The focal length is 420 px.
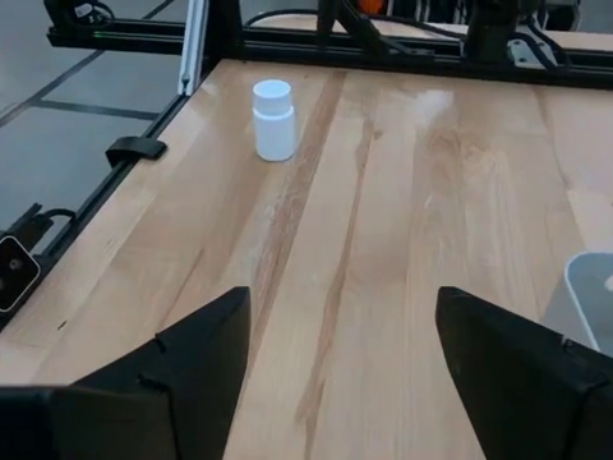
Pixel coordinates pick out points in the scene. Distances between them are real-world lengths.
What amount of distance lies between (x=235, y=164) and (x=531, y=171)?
11.49 inches

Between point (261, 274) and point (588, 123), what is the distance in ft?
1.332

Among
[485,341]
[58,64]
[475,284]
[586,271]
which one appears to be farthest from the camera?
[58,64]

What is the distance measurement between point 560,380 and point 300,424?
8.17 inches

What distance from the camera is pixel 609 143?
0.434 metres

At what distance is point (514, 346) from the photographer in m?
0.073

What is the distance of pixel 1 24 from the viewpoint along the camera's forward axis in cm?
295.2

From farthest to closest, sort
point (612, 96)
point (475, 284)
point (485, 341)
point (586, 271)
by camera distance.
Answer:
point (612, 96)
point (475, 284)
point (586, 271)
point (485, 341)

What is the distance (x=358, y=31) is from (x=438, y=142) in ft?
0.648

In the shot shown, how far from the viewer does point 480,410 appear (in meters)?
0.085

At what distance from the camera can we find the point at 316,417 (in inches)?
9.70

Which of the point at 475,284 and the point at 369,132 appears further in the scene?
the point at 369,132

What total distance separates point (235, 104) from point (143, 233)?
22.0cm

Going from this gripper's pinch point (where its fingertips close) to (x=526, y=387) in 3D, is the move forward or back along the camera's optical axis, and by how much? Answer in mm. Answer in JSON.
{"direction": "back", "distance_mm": 39}

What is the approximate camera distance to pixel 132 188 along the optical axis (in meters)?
0.393

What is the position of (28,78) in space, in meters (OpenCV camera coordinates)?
(-1.639, -0.892, 2.394)

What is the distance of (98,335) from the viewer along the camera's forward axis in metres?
0.283

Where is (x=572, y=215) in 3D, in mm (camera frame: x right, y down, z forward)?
(233, -13, 362)

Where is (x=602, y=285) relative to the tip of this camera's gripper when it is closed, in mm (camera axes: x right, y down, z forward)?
(159, 13, 126)

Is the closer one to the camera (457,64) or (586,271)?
(586,271)

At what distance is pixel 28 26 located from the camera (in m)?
2.930

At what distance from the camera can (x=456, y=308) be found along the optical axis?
0.307ft

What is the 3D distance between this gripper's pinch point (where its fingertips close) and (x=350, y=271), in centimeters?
21.5

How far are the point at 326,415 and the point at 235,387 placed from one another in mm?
175

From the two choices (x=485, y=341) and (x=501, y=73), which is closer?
(x=485, y=341)

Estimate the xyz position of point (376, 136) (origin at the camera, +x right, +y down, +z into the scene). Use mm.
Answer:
(75, -101, 447)

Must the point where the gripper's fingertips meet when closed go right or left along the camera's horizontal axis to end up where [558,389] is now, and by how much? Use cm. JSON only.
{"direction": "right", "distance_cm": 2.9}
